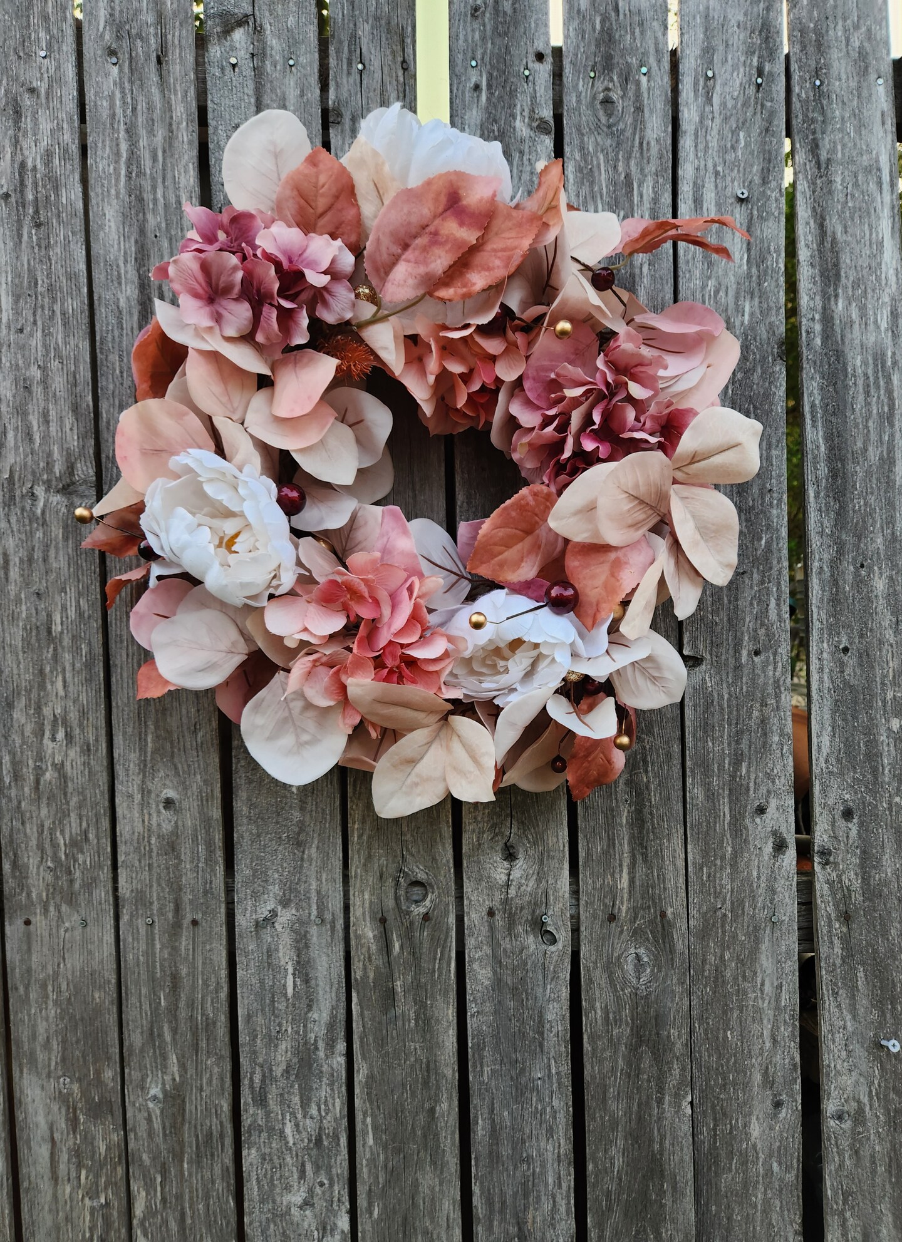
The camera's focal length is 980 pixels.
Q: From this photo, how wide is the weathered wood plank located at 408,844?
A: 7.4 cm
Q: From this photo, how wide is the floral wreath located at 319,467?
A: 54.2 cm
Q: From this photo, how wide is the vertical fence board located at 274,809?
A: 8.1 cm
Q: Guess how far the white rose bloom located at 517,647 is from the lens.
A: 75.7 cm
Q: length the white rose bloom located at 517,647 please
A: 13.1 cm
